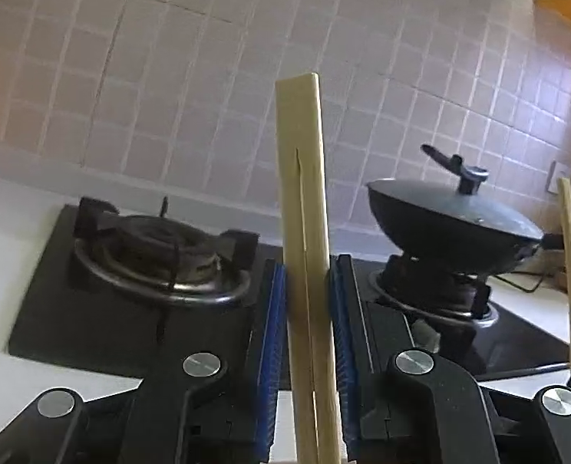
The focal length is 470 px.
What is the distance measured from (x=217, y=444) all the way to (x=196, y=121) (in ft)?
2.524

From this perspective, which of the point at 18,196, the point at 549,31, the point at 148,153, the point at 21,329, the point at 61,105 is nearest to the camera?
the point at 21,329

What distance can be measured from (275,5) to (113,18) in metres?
0.288

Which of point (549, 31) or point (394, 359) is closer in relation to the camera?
point (394, 359)

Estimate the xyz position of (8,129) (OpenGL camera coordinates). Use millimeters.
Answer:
(-472, 156, -688)

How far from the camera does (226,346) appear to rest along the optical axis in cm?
8.8

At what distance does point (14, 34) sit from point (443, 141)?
2.871ft

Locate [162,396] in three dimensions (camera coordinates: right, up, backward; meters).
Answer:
(-0.021, -0.028, -0.074)

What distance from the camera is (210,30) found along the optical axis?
0.751m

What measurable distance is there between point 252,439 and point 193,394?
0.041 ft

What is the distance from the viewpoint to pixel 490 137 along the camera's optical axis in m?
1.012

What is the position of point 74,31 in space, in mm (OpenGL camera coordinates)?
(-357, 320, -676)

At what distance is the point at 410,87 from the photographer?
0.906m

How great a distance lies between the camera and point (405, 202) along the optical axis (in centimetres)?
62.1

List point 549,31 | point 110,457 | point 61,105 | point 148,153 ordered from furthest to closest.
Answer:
point 549,31 → point 148,153 → point 61,105 → point 110,457

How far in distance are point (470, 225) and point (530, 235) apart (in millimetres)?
90

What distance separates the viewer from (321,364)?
121 millimetres

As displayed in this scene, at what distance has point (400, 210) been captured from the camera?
2.083 ft

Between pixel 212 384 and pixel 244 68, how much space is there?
780mm

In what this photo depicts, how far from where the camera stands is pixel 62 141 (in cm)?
72.7

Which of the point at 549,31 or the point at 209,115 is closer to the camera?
the point at 209,115

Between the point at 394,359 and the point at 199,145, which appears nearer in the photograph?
the point at 394,359

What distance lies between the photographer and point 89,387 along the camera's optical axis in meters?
0.304
